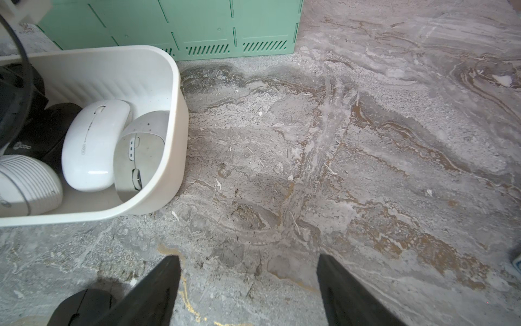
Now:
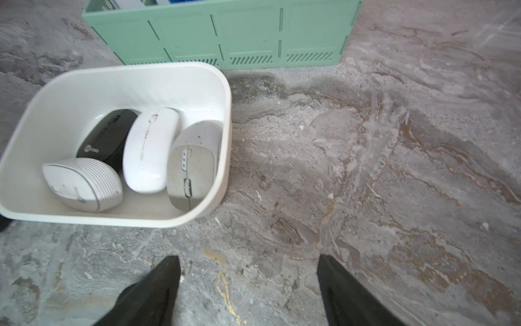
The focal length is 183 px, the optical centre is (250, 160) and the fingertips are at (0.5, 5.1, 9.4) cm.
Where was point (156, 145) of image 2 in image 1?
[101, 137]
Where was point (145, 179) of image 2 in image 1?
[88, 175]
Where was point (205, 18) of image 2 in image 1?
[152, 2]
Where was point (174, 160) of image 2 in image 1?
[121, 150]
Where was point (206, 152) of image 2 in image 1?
[155, 139]
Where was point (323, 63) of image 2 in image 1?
[279, 52]
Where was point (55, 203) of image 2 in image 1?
out of view
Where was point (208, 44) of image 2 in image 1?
[160, 31]
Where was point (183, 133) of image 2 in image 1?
[132, 123]
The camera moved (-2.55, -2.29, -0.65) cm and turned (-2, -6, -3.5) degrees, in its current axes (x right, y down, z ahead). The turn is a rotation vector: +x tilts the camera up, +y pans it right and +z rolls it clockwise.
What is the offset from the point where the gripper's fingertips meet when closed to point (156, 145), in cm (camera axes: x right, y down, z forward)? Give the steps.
Same point in image 1: (101, 137)
Lens distortion: small
Without the rotation = (101, 137) rotated by (2, 6, 3.5) degrees = (131, 125)
Parallax in x = 131 - 156 = -25 px
Pixels from centre = 131 - 250 = -119 px
Depth = (focal length * move right - pixels from centre * move ahead) / parallax = (183 * (-2.55) - (-119) * (-0.65)) / (-25) = (-466.65 - 77.35) / (-25) = -544 / (-25) = 21.8 cm
Right of the camera = (x - centre x) * depth / focal length = (156 - 250) * 21.8 / 183 = -11.2 cm
Down from the camera = (y - centre y) * depth / focal length = (145 - 160) * 21.8 / 183 = -1.8 cm
From the fingertips = (right, down, depth) - fingertips = (-11.2, -1.8, 21.8) - (0.5, 5.1, 9.4) = (-11.7, -6.9, 12.4) cm
If I closed now, would that point be between the fingertips? no
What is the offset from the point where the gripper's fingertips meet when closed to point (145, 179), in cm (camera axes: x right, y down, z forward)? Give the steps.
Same point in image 1: (88, 175)
Lens distortion: small
Without the rotation = (88, 175) rotated by (2, 6, 3.5) degrees = (119, 159)
Parallax in x = 119 - 145 = -26 px
Pixels from centre = 119 - 250 = -131 px
Depth = (focal length * move right - pixels from centre * move ahead) / parallax = (183 * (-2.55) - (-131) * (-0.65)) / (-26) = (-466.65 - 85.15) / (-26) = -551.8 / (-26) = 21.2 cm
Right of the camera = (x - centre x) * depth / focal length = (145 - 250) * 21.2 / 183 = -12.2 cm
Down from the camera = (y - centre y) * depth / focal length = (179 - 160) * 21.2 / 183 = 2.2 cm
From the fingertips = (right, down, depth) - fingertips = (-12.2, 2.2, 21.2) - (0.5, 5.1, 9.4) = (-12.7, -2.9, 11.8) cm
If I closed now, would that point be between the fingertips? no
